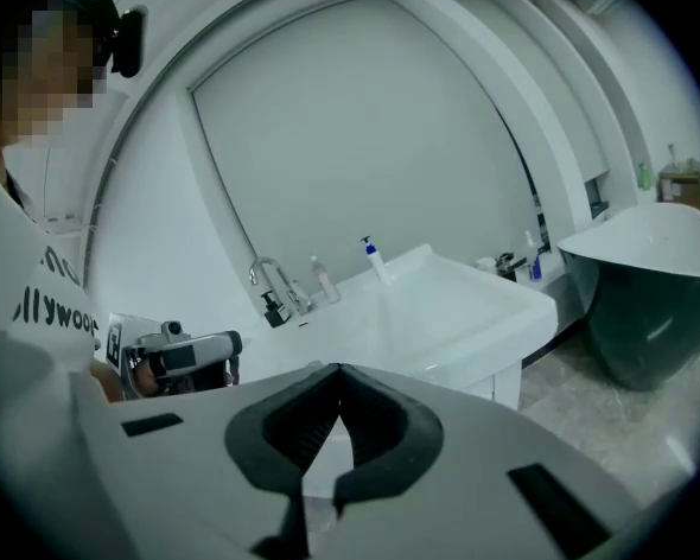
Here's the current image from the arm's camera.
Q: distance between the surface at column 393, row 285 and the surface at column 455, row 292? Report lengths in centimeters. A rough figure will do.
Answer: 24 cm.
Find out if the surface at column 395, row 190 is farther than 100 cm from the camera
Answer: Nope.
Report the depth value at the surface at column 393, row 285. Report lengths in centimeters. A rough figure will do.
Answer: 54 cm.
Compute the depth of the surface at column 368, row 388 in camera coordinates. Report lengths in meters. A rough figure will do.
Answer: 0.08 m.
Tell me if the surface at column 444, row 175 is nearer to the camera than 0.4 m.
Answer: Nope.
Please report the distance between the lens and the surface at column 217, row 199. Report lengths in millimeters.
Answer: 749 mm.
